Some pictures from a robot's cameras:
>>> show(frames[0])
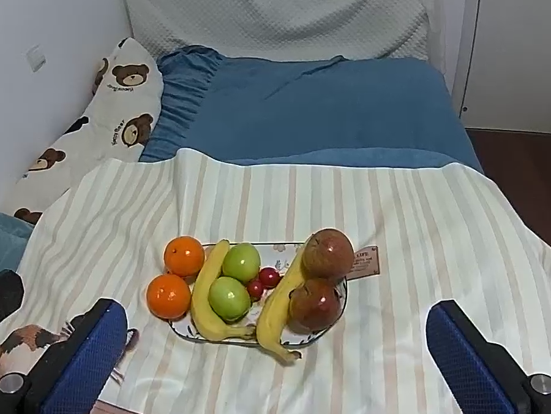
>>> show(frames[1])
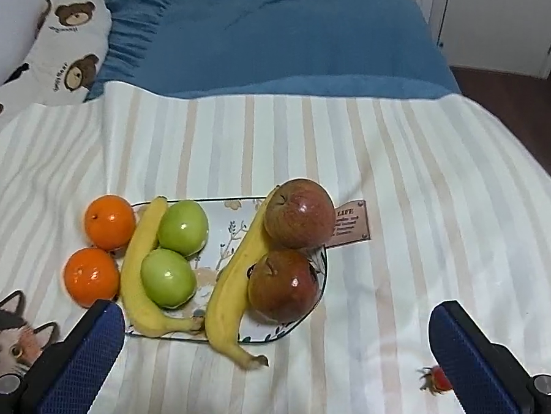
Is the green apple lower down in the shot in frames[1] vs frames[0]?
No.
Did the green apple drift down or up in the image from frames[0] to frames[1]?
Up.
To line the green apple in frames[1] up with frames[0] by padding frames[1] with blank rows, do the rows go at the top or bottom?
Top.
